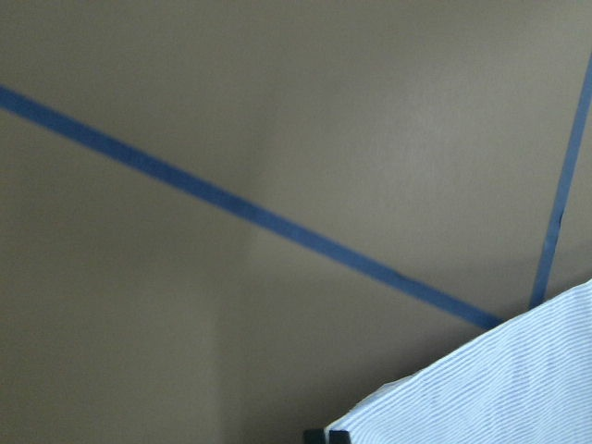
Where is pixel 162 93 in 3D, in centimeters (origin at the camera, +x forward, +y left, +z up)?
(22.0, 6.9, 6.7)

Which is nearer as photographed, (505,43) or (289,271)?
(289,271)

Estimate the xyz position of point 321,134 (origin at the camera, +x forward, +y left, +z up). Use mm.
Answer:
(242, -14, 51)

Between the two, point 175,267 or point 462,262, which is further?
point 462,262

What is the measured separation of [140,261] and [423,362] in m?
0.164

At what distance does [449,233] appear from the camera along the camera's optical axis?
0.258 m

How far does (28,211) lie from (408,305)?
20.2 centimetres

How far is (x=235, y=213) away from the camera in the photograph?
225 mm

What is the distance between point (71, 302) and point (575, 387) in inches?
11.61

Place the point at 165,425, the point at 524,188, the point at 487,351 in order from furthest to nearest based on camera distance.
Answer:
the point at 524,188, the point at 487,351, the point at 165,425

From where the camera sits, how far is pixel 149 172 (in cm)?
21.6

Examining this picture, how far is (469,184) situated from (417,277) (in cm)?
6.8

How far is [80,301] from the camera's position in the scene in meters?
0.203

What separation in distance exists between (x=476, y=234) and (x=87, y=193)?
22.0cm

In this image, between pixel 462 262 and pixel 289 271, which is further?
pixel 462 262

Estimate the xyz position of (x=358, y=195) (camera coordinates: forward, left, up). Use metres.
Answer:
(0.245, -0.035, 0.016)

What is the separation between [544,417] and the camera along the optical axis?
25.6 cm

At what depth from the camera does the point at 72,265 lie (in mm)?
204

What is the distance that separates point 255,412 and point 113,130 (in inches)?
6.20

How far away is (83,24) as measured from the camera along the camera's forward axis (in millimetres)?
213

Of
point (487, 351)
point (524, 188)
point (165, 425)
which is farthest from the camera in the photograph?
point (524, 188)

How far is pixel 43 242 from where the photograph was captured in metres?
0.202

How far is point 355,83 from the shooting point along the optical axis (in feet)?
0.822
